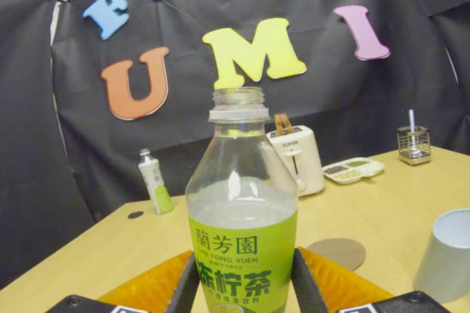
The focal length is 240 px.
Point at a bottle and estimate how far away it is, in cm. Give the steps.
Position in the image: (241, 186)
Opposite edges: (189, 219), (297, 207)
Apparent size = sqrt((297 - 189)**2 + (219 - 207)**2) = 109 px
True size ~ 5.6 cm
Distance from the camera = focal length * true size / apparent size = 240 * 5.6 / 109 = 12.3 cm
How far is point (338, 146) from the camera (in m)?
0.80
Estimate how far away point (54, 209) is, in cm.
70.6
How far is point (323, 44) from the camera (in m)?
0.75
